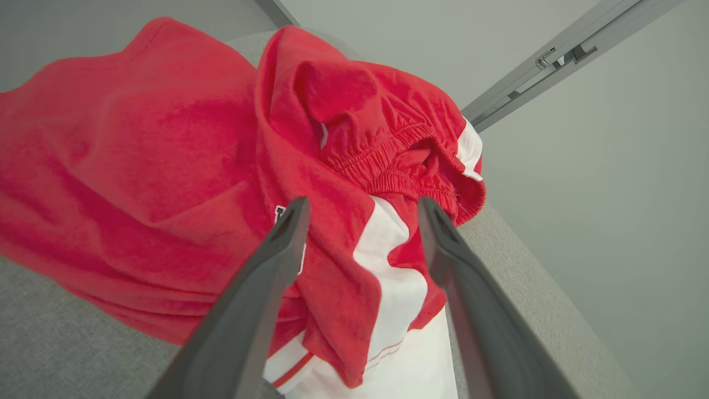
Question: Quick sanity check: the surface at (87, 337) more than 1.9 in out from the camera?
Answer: yes

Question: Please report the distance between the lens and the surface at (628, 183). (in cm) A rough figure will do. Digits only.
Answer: 43

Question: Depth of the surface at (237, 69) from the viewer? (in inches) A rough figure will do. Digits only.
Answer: 7

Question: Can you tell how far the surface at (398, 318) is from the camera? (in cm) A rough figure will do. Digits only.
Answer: 12

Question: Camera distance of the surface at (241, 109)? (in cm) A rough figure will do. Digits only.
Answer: 15

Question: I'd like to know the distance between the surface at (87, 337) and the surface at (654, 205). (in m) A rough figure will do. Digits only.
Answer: 0.70

